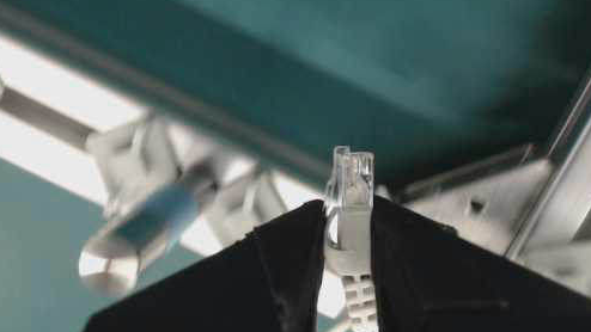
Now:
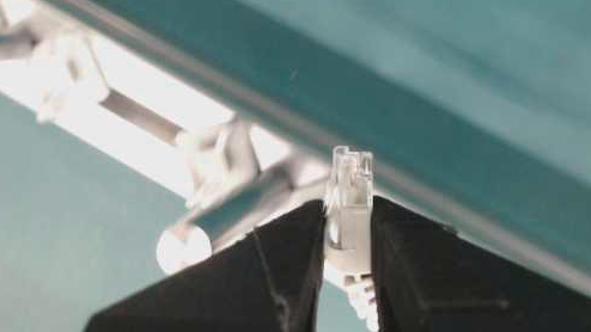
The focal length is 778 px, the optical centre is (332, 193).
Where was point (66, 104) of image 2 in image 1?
out of view
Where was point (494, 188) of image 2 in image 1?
[159, 44]
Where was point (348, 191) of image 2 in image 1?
moved
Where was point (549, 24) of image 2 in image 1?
out of view
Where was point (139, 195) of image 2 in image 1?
out of view
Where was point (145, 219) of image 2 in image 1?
out of view
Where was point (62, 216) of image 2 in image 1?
out of view
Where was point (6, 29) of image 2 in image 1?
out of view
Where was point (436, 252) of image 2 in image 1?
on the gripper
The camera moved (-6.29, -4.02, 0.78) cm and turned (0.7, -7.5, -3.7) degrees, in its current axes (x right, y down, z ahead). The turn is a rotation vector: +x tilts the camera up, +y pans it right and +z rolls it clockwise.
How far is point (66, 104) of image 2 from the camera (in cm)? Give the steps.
Same point in image 1: out of view, so can't triangulate
Depth by eye ≈ 21.1 cm
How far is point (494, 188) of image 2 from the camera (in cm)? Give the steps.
Same point in image 1: (159, 44)
Lens distortion: small
With the camera's turn undone = (159, 44) rotated by (-0.7, 7.5, 3.7) degrees = (273, 49)
Shift in x = 273 - 494 = -221 px
Pixels from centre = 273 - 332 = -59 px
Depth = (focal length × move right - pixels from centre × move ahead) / shift = (778 × (-6.29) - (-59) × 0.78) / (-221) = (-4893.62 - (-46.02)) / (-221) = -4847.6 / (-221) = 21.9 cm
